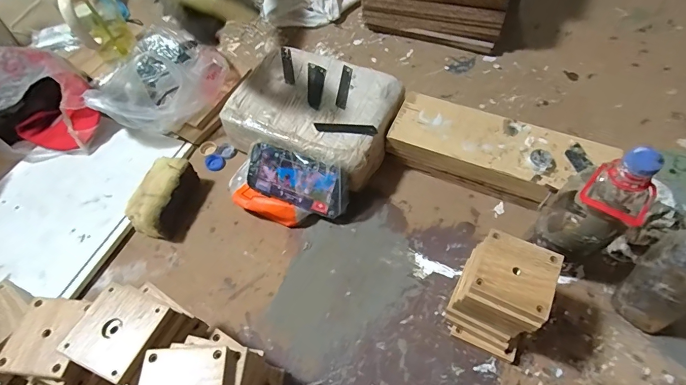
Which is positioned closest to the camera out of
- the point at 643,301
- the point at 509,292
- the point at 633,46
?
the point at 509,292

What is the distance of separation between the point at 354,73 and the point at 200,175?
32.9 centimetres

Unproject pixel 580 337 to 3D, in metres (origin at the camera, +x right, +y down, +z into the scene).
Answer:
(0.321, 0.196, 0.524)

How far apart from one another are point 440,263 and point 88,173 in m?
0.628

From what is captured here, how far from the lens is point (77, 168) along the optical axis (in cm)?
70.2

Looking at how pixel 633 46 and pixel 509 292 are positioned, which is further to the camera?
pixel 633 46

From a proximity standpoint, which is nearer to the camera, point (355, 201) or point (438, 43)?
point (355, 201)

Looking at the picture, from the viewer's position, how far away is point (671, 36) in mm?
774

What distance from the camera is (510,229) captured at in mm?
612

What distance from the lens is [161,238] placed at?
0.636 metres

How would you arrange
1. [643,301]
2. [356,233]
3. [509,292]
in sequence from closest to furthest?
[509,292]
[643,301]
[356,233]

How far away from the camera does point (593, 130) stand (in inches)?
27.67

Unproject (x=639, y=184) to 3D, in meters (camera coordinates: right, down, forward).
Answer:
(0.308, -0.008, 0.404)

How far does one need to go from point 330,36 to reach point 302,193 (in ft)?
1.427

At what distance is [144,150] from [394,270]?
51.7 cm

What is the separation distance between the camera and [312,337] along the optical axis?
54.3 centimetres

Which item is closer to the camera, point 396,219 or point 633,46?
point 396,219

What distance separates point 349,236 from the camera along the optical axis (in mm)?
629

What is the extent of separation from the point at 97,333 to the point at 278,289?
0.242 m

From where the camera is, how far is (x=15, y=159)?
2.393 ft

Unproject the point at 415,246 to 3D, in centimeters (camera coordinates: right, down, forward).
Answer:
(11.4, 8.5, 61.1)

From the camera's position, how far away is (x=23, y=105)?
2.412 feet

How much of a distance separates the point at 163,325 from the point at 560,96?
0.761 m
